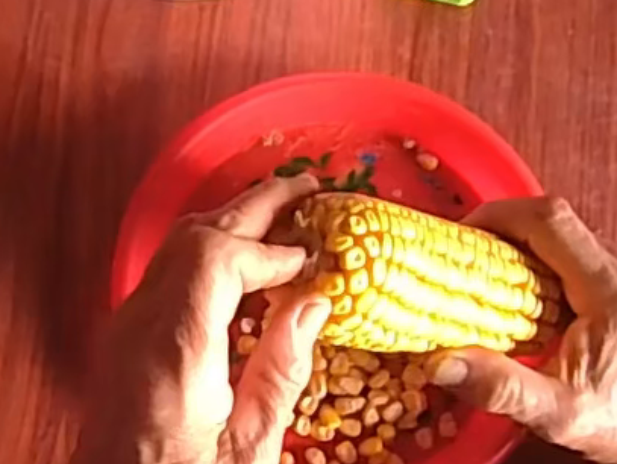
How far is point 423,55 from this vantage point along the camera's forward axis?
0.465m

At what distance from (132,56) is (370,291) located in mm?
228

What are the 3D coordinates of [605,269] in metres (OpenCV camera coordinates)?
(0.111, 0.014, 0.331)

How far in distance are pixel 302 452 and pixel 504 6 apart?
25.8cm

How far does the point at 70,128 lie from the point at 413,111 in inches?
6.80

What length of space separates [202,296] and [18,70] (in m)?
0.248

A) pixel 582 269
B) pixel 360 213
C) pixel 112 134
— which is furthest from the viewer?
pixel 112 134

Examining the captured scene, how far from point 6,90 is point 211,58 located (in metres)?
0.106

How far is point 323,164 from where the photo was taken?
44.3 cm

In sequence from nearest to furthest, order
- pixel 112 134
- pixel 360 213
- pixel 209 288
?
1. pixel 209 288
2. pixel 360 213
3. pixel 112 134

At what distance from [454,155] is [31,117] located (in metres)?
0.214

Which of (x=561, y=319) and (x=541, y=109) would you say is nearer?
(x=561, y=319)

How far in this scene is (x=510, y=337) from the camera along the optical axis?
0.338 meters

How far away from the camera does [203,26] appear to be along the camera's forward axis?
46.0cm

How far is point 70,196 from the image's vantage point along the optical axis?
0.432 meters

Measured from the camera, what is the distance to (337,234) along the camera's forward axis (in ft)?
0.947

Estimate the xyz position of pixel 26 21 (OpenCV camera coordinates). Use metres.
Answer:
(-0.147, -0.110, 0.453)

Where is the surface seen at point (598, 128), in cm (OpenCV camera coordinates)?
(15.1, -5.4, 46.2)

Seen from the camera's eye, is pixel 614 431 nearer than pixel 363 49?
Yes

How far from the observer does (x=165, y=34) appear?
0.457 meters

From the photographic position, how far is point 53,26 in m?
0.454

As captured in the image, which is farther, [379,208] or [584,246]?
[584,246]

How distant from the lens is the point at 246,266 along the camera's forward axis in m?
0.262
